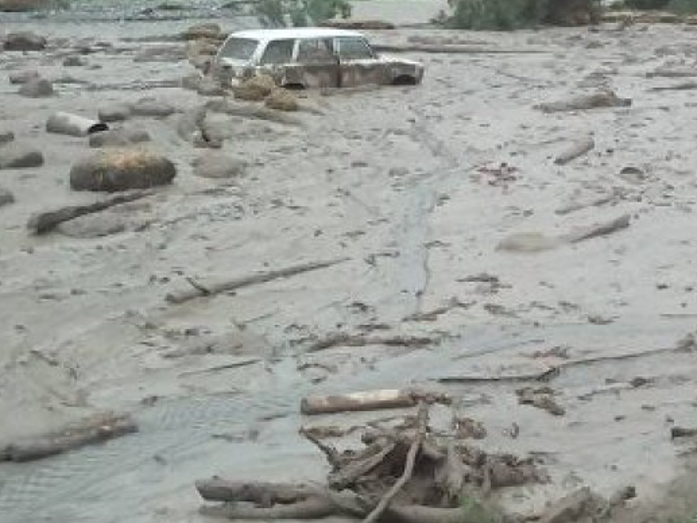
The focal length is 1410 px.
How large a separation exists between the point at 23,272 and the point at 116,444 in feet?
11.2

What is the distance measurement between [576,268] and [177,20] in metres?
33.3

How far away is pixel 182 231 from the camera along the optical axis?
11.5 metres

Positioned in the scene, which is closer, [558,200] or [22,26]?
[558,200]

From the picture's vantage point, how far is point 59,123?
16296 millimetres

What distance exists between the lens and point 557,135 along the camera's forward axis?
17.0 metres

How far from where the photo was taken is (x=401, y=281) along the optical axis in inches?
399

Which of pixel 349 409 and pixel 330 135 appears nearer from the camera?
pixel 349 409

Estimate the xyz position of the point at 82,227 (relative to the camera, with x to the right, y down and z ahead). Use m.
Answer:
(-2.14, -0.28, 11.33)

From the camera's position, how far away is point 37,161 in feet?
46.2

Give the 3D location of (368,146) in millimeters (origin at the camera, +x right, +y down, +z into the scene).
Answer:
(237, -1356, 16599)

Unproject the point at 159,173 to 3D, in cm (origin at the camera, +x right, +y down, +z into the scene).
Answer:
(-177, -83, 1323)

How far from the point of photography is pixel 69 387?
308 inches

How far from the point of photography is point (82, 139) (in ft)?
51.9

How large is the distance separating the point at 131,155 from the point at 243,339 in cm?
503

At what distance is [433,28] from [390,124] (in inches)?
848

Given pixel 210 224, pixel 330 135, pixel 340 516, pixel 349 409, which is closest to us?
pixel 340 516

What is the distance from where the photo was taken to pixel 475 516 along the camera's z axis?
563cm

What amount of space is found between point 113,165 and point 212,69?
916 cm

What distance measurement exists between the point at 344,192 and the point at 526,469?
745 cm

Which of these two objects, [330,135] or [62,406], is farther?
[330,135]

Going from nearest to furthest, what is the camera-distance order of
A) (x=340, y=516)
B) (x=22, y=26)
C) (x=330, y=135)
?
(x=340, y=516), (x=330, y=135), (x=22, y=26)

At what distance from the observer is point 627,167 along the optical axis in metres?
14.4
